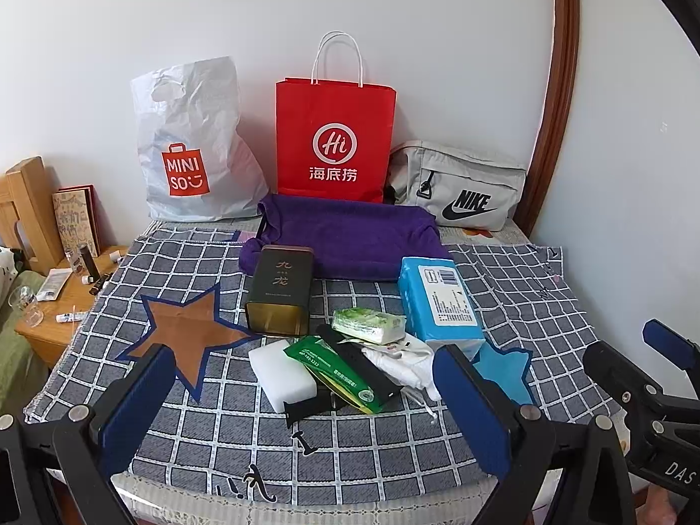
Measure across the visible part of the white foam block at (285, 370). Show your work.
Real span ≈ 5.0 cm
Endpoints: (260, 384), (301, 363)
Span in the image = sqrt((301 - 260)^2 + (384 - 363)^2) = 46 px
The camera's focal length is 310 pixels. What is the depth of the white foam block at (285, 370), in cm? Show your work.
Depth = focal length * real span / span in the image = 310 * 5.0 / 46 = 33.7 cm
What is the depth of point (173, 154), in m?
0.493
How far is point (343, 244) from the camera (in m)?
0.565
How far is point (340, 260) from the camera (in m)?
0.479
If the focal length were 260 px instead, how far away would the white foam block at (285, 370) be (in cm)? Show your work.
Depth = focal length * real span / span in the image = 260 * 5.0 / 46 = 28.3 cm
